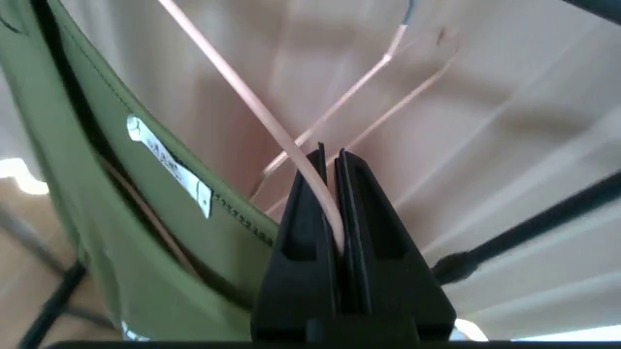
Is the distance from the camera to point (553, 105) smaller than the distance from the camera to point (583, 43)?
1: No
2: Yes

1: No

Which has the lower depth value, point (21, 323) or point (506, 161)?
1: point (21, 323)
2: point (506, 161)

2: point (506, 161)

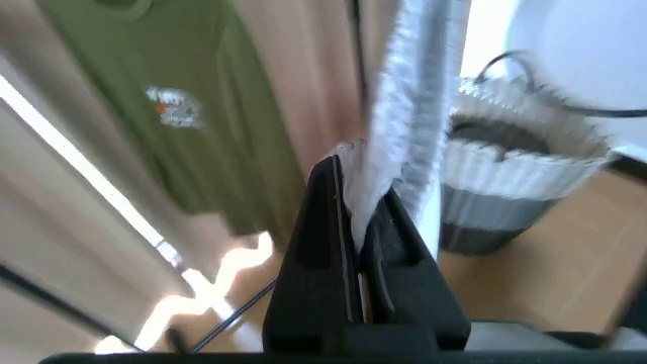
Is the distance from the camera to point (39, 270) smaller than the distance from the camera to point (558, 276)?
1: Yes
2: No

1: Yes

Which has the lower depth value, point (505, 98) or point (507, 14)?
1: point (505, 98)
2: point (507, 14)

1: point (505, 98)

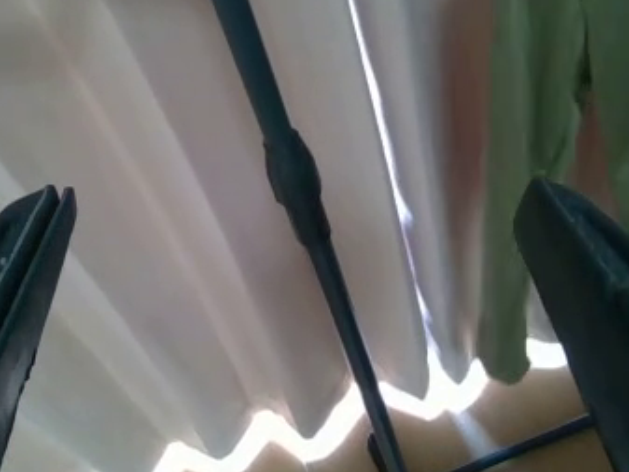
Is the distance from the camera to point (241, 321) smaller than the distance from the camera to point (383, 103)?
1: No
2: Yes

1: No

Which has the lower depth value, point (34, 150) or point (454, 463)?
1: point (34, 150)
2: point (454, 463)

1: point (34, 150)

